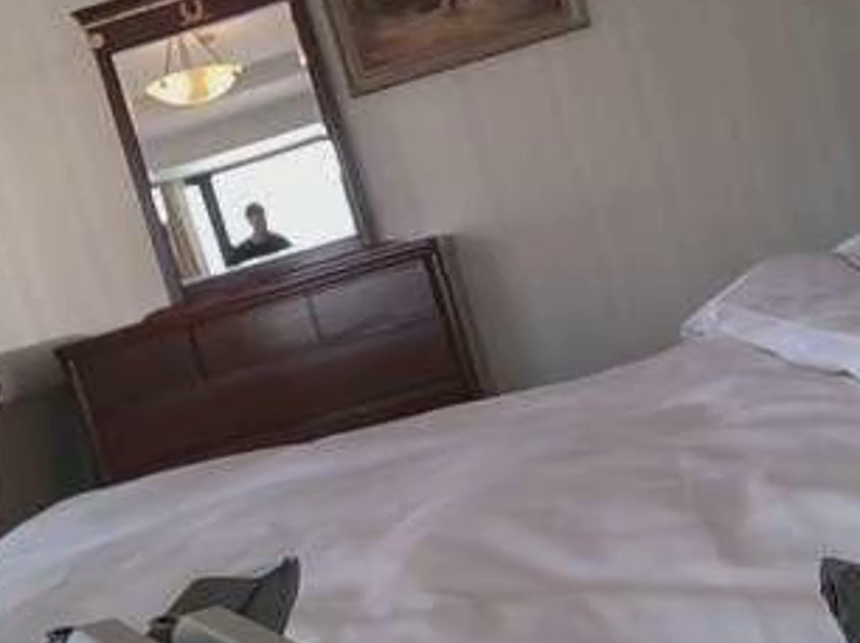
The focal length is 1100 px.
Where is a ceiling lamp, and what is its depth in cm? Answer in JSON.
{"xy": [195, 80], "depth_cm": 348.9}
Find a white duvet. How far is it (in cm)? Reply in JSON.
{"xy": [639, 518], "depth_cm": 79.4}
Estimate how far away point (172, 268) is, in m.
3.530
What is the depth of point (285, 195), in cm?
352.9
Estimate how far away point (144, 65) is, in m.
3.485
